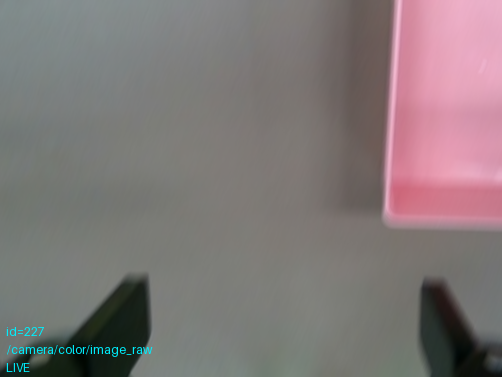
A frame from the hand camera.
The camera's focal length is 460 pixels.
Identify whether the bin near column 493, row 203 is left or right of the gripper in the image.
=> right
